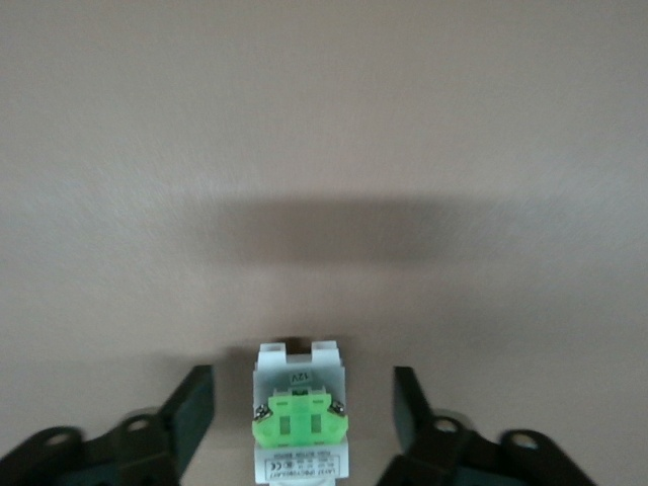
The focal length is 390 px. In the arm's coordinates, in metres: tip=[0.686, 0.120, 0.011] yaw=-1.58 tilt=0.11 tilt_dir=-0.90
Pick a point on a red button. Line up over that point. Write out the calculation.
Red button: pixel (301, 419)
Going straight down, the gripper lands at: (302, 395)
Gap right in the picture ≈ -0.001 m
Gap up in the picture ≈ -0.005 m
Picture right, in the arm's axes = (cos(yaw), sin(yaw)) = (cos(-1.58), sin(-1.58)) = (-0.009, -1.000)
Picture up, in the arm's axes = (-sin(yaw), cos(yaw)) = (1.000, -0.009)
Move = gap right × picture right + gap up × picture up = -0.001 × (-0.009, -1.000) + (-0.005) × (1.000, -0.009) = (-0.005, 0.001) m
Goal = tip + move = (0.686, 0.120) + (-0.005, 0.001) = (0.681, 0.121) m
Distance to move = √((-0.005)² + 0.001²) = 0.005 m
Lined up to begin with (within 0.02 m)? 0.005 < 0.02, so yes
